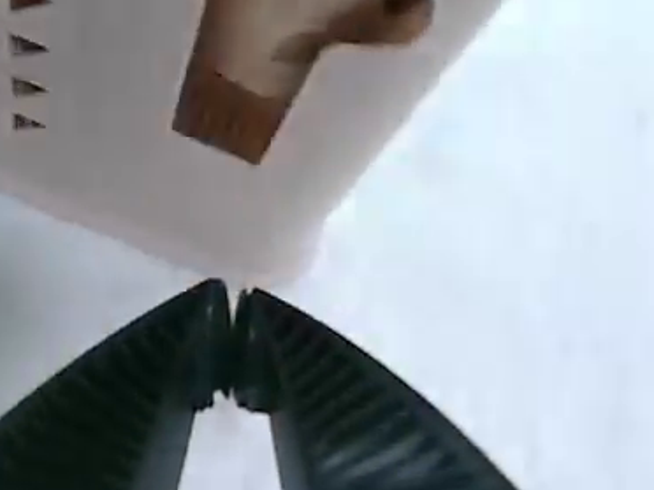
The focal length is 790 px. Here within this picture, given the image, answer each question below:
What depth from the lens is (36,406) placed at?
0.338 ft

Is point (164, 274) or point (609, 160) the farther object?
point (609, 160)

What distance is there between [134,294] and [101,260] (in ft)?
0.046

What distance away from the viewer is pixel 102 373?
111 millimetres

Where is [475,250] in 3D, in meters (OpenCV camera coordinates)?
(0.051, 0.002, 0.274)

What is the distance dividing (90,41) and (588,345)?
0.623 feet

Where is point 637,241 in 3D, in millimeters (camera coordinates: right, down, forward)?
(114, -2, 300)

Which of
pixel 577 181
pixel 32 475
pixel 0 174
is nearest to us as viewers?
pixel 32 475

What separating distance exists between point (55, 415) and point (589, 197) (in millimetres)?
246

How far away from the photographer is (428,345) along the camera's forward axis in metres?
0.251

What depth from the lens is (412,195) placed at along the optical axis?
0.277 meters

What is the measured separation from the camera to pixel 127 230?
9.13 inches

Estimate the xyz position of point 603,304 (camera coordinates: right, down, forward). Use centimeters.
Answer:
(9.5, 2.0, 28.0)

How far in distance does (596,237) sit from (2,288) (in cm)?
20.4

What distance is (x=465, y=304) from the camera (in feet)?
0.860

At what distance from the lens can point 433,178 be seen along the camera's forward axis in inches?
11.18

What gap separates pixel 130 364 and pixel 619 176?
0.251m

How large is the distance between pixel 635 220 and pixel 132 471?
256 mm

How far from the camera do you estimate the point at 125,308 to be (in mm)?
224

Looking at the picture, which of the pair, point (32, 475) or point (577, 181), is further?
point (577, 181)

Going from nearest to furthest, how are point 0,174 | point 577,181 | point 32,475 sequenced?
point 32,475 → point 0,174 → point 577,181

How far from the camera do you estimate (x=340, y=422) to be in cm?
10.3
